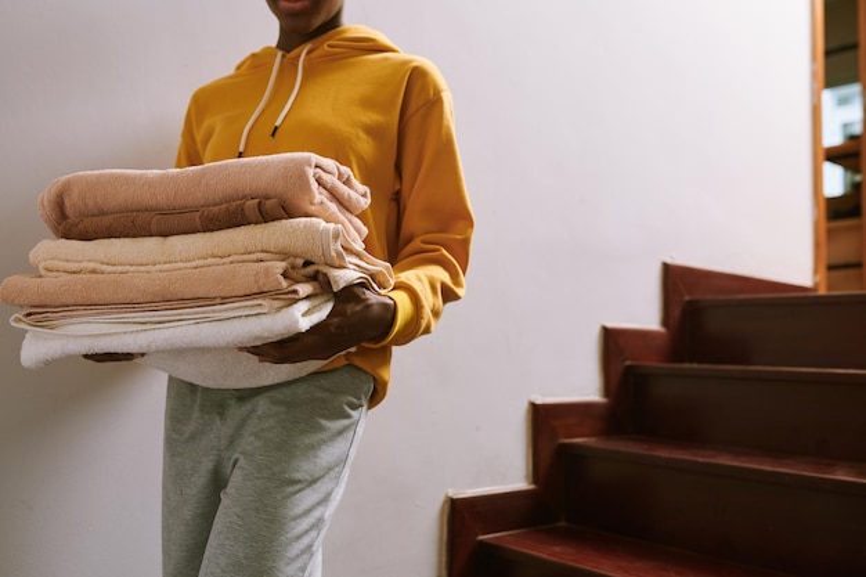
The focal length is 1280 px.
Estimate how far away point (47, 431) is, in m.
2.46
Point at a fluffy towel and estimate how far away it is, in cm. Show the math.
Pixel: (210, 249)
Edges: (31, 255), (388, 263)
Apparent size = √((388 − 31)² + (263 − 255)²) = 357 px
Physical size ≈ 51.3 cm
Distance from the camera = focal length × physical size / apparent size = 1280 × 51.3 / 357 = 183.9 cm
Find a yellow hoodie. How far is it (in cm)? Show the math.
Pixel: (368, 140)
Edges: (271, 49), (462, 292)
Apparent size = √((462 − 271)² + (292 − 49)²) = 309 px
Physical size ≈ 51.9 cm
Distance from the camera = focal length × physical size / apparent size = 1280 × 51.9 / 309 = 215.0 cm
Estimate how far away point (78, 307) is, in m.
1.91
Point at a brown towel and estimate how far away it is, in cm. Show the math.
Pixel: (213, 188)
Edges: (39, 197), (368, 188)
Apparent size = √((368 − 39)² + (197 − 188)²) = 329 px
Physical size ≈ 47.9 cm
Distance from the camera = focal length × physical size / apparent size = 1280 × 47.9 / 329 = 186.4 cm
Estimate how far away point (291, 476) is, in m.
1.92
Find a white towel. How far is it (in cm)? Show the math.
Pixel: (181, 335)
Edges: (21, 354), (328, 313)
Apparent size = √((328 − 21)² + (354 − 313)²) = 310 px
Physical size ≈ 44.0 cm
Distance from the camera = focal length × physical size / apparent size = 1280 × 44.0 / 310 = 181.7 cm
